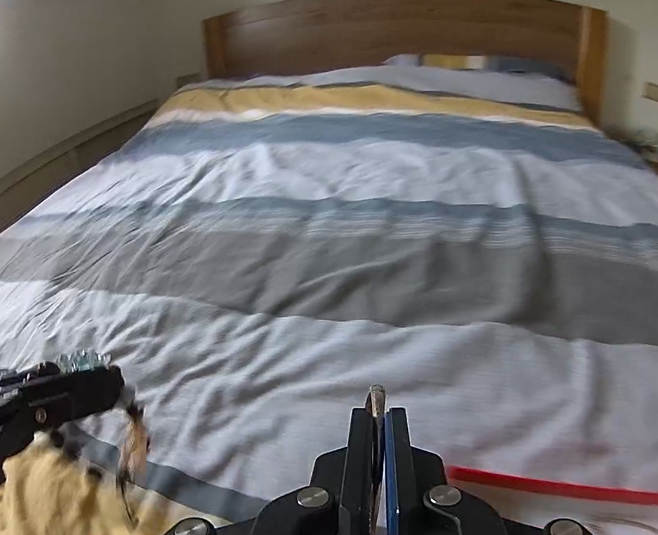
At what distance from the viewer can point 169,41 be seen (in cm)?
179.4

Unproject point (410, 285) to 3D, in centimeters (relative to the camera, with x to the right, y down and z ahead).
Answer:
(8.1, 1.8, 38.3)

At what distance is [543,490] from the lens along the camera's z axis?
174 millimetres

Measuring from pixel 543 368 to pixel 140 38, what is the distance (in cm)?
238.1

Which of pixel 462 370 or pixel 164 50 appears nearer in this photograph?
pixel 462 370

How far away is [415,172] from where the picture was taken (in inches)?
25.94

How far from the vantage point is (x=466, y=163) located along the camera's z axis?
68.2 cm

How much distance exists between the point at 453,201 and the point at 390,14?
1.340 metres

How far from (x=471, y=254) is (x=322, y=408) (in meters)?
0.248

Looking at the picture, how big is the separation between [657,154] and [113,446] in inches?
73.75

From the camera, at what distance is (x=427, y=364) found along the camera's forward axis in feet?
0.968

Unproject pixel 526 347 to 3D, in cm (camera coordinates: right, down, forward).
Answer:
(16.3, 6.4, 28.9)

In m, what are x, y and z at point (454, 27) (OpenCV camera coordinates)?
(0.485, -1.040, 1.372)

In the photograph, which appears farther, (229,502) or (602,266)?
(602,266)

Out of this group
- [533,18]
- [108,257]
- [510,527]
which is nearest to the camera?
[510,527]

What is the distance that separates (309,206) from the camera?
58.4 centimetres

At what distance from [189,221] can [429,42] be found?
137.9cm

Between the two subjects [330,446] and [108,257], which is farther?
[108,257]

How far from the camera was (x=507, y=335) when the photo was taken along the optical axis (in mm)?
299

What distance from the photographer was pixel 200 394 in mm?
312

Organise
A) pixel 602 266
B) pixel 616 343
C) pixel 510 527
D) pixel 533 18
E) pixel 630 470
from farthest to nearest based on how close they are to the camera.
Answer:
pixel 533 18, pixel 602 266, pixel 616 343, pixel 630 470, pixel 510 527

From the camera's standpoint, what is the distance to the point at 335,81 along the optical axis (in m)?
1.352

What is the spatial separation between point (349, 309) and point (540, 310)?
184 mm
